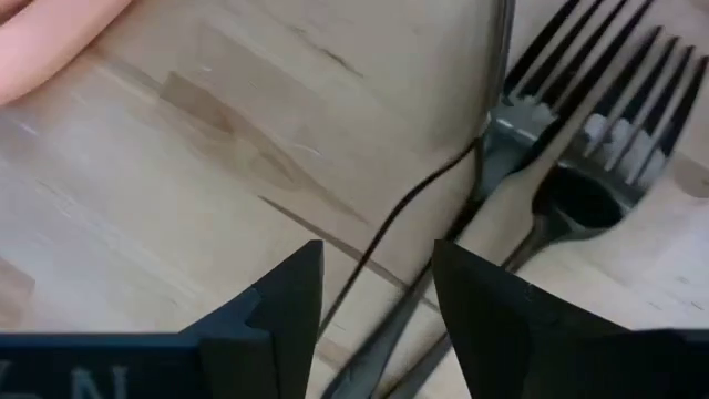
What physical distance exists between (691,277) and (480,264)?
0.086 metres

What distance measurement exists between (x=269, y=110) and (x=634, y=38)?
11.6cm

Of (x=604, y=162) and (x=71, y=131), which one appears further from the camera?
(x=71, y=131)

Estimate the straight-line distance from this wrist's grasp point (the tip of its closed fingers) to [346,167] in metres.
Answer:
0.036

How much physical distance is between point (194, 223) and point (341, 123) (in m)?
0.069

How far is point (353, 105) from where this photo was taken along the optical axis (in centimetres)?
12.3

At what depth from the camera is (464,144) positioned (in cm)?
12.0

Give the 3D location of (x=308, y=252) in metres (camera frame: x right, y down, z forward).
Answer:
(-0.011, 0.014, 0.095)

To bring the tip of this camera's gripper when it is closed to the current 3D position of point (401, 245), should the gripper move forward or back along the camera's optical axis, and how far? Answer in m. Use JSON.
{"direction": "forward", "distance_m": 0.020}

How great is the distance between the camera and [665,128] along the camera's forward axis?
10.4cm

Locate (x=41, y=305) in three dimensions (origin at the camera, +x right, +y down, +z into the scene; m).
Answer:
(-0.137, 0.048, 0.157)

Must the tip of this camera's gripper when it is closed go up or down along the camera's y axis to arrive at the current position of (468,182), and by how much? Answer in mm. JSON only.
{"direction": "up", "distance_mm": 23}

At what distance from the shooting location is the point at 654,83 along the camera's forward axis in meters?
0.106

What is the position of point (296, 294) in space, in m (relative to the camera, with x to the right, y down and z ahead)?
(-0.011, 0.019, 0.071)

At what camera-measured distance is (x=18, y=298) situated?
15.8 centimetres

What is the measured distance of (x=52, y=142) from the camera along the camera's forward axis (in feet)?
0.466

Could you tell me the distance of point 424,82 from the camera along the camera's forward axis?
11.8 cm

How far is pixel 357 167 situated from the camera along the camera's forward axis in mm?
126

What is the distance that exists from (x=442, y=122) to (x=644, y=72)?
0.060m

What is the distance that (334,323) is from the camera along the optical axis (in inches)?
5.43

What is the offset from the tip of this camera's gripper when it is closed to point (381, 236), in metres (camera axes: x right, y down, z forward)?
(0.000, -0.004, 0.020)

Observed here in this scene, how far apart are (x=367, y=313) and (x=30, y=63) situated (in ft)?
0.495

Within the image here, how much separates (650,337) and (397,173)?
89mm

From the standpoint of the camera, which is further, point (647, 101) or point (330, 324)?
point (330, 324)
